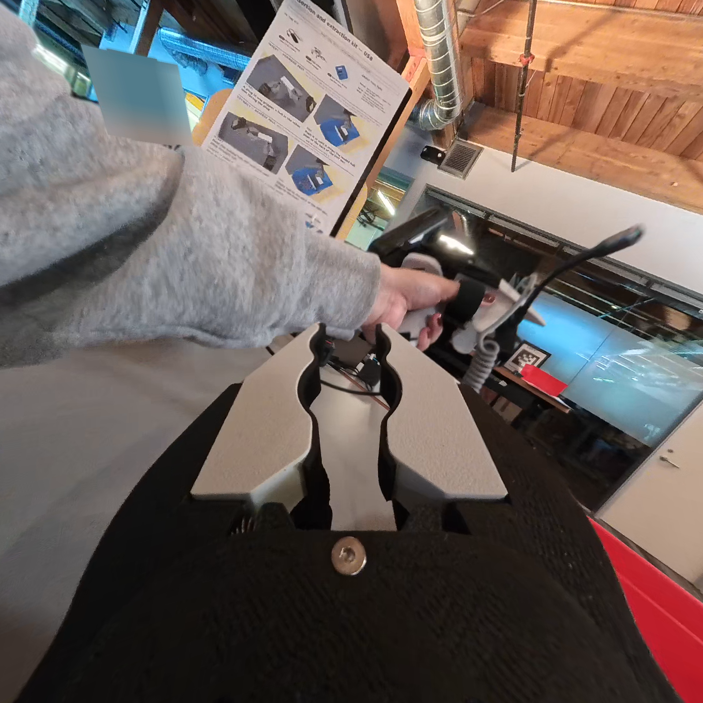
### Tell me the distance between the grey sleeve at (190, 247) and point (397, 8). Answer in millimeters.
3725 mm

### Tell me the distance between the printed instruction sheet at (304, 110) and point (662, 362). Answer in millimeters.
4148 mm

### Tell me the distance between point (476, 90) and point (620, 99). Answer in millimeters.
1482 mm

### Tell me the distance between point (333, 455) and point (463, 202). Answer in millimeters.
4333 mm

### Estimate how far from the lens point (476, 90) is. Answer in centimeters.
348.6 cm

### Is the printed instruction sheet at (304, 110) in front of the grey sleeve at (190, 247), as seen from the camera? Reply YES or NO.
NO

